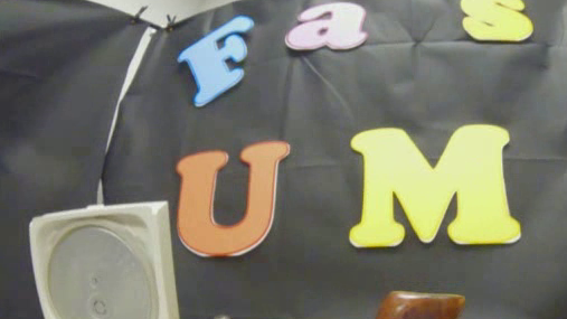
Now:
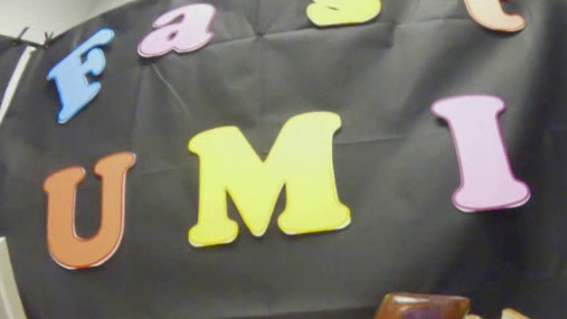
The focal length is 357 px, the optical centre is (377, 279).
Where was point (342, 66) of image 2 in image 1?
[504, 82]
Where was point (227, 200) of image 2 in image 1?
[394, 203]
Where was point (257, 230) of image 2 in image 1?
[426, 236]
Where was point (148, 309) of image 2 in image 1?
[292, 307]
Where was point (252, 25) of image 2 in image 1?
[407, 30]
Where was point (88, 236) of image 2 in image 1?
[229, 224]
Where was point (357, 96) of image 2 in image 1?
[521, 114]
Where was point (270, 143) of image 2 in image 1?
[439, 151]
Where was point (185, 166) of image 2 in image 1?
[347, 163]
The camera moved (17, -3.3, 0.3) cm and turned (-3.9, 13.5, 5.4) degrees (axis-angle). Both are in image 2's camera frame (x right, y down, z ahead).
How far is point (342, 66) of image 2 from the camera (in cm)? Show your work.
Match in image 1: (504, 82)
Lens distortion: too large to triangulate
Estimated depth ≈ 69.0 cm
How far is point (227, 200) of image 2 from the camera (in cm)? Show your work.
Match in image 1: (394, 203)
Lens distortion: too large to triangulate
Estimated depth ≈ 69.5 cm
